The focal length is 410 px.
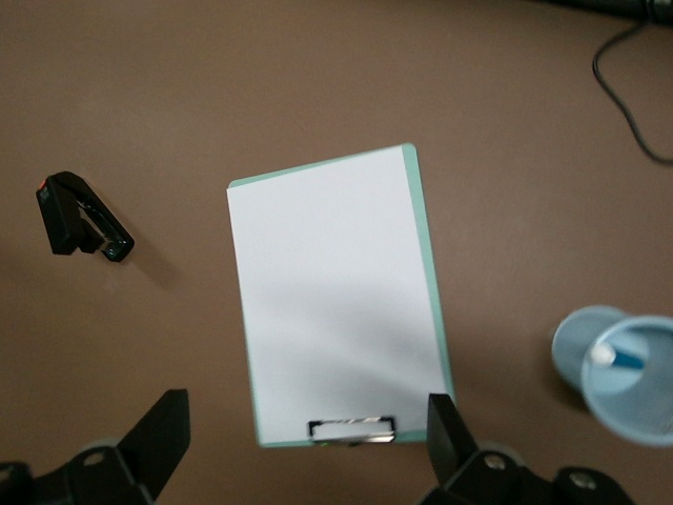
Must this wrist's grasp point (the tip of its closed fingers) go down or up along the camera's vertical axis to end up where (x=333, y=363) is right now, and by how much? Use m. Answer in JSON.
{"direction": "down", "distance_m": 0.060}

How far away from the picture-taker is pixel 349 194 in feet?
1.48

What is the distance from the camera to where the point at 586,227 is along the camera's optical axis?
1.283 ft

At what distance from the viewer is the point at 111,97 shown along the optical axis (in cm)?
53.6

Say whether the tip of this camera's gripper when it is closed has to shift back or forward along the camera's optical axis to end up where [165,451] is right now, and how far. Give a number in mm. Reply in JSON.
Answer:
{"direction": "back", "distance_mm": 36}

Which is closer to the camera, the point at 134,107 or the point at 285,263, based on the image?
the point at 285,263

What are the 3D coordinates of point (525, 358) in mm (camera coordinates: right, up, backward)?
(184, -102, -399)

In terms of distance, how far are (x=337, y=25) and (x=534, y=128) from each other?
24.7 centimetres

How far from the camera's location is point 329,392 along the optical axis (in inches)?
17.48

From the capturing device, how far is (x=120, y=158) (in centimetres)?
52.9

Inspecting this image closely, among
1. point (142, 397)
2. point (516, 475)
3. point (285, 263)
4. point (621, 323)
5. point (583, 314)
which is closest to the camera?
point (516, 475)

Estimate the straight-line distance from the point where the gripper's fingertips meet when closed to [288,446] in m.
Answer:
0.33

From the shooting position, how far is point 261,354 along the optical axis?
1.532 ft

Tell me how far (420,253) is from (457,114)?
15.1 cm

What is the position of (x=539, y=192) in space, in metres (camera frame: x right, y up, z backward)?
(0.200, 0.062, -0.403)

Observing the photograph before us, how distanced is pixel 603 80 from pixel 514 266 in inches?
7.84

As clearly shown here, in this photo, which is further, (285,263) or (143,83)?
(143,83)

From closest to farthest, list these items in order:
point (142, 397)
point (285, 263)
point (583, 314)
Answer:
point (583, 314) < point (285, 263) < point (142, 397)

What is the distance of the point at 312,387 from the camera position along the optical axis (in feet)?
1.47

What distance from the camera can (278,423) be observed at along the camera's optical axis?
457 millimetres

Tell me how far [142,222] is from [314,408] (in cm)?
31.5

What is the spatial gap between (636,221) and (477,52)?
0.23 meters

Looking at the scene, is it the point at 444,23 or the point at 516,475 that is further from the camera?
the point at 444,23

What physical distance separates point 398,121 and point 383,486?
15.37 inches

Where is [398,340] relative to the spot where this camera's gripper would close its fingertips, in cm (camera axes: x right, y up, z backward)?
(7.3, -3.1, -26.5)

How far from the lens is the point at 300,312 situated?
0.46 m

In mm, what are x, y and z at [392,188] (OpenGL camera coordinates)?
(58, 70, -438)
